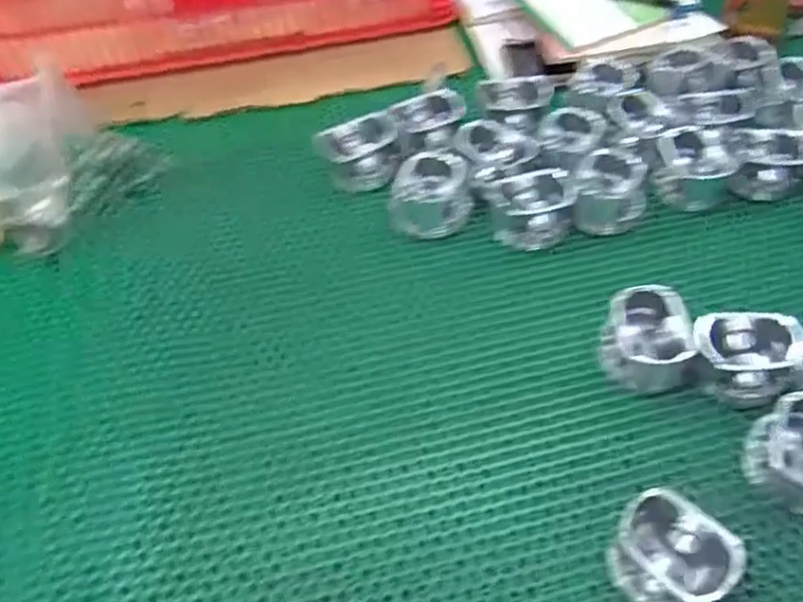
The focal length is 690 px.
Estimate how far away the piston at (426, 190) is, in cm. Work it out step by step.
Edges: (431, 150), (431, 240)
True span: about 8.9 cm
Apparent span = 240 - 150 = 90 px
Distance from the camera = focal length * true span / apparent span = 690 * 8.9 / 90 = 68.2 cm
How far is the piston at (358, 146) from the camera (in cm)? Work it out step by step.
Edges: (317, 152), (396, 123)
True span: about 8.9 cm
Apparent span = sqrt((396 - 317)^2 + (152 - 123)^2) = 84 px
Distance from the camera = focal length * true span / apparent span = 690 * 8.9 / 84 = 73.1 cm
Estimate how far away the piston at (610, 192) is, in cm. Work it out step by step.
Edges: (610, 147), (610, 236)
True span: about 8.8 cm
Apparent span = 236 - 147 = 89 px
Distance from the camera = focal length * true span / apparent span = 690 * 8.8 / 89 = 68.2 cm
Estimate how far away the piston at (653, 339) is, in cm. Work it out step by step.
Edges: (648, 284), (648, 394)
True span: about 9.1 cm
Apparent span = 394 - 284 = 110 px
Distance from the camera = focal length * true span / apparent span = 690 * 9.1 / 110 = 57.1 cm
